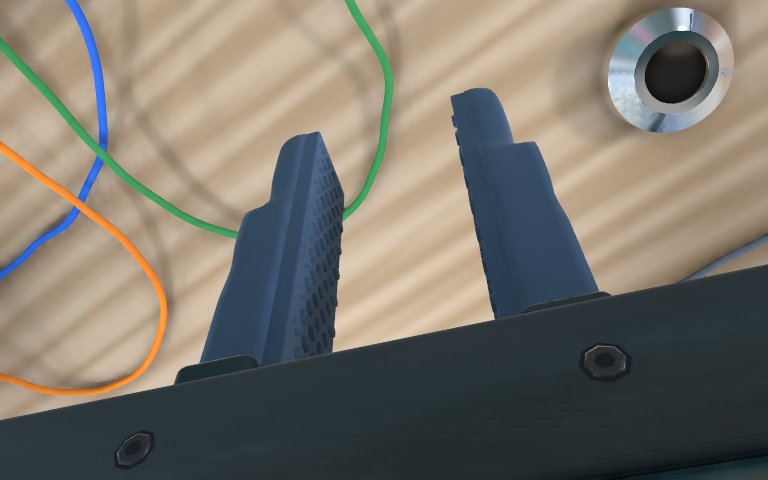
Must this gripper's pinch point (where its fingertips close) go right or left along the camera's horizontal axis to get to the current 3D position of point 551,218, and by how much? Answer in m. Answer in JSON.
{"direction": "right", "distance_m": 0.024}

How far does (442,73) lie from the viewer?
0.304m

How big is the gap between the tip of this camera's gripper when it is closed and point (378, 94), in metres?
0.167

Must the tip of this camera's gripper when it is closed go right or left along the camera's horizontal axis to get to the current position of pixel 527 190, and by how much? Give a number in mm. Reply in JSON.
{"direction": "right", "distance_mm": 22}

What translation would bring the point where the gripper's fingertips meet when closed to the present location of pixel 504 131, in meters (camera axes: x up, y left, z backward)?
(-0.001, -0.022, 0.027)

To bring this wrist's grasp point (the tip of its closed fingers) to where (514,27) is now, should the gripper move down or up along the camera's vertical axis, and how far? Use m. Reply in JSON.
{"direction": "up", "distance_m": 0.080}

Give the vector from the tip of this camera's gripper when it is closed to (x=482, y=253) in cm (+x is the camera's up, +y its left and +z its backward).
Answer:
(-2.5, -1.4, 5.0)

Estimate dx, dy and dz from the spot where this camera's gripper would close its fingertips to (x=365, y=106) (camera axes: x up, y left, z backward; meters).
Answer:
(0.046, 0.012, -0.162)

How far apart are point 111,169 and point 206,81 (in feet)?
0.246

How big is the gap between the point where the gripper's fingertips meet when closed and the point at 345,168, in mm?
175

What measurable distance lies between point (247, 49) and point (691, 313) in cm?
28.8

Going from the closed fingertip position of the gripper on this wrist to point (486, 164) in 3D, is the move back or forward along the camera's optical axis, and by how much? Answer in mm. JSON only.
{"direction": "back", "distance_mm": 38}

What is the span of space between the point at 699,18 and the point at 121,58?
27.9 centimetres

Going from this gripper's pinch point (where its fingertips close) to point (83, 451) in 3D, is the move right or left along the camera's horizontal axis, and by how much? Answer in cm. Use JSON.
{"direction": "left", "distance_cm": 3.6}

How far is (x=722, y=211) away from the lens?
12.34 inches

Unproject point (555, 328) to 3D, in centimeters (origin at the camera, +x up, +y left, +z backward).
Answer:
(-0.9, -1.8, -6.3)

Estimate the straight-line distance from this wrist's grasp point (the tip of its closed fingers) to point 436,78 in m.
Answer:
0.167

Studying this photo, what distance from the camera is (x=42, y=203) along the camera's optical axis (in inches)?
13.61

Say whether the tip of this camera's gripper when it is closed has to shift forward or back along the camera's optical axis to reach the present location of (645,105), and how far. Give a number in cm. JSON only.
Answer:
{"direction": "forward", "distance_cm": 12.6}

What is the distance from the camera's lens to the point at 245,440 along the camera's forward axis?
0.063 metres
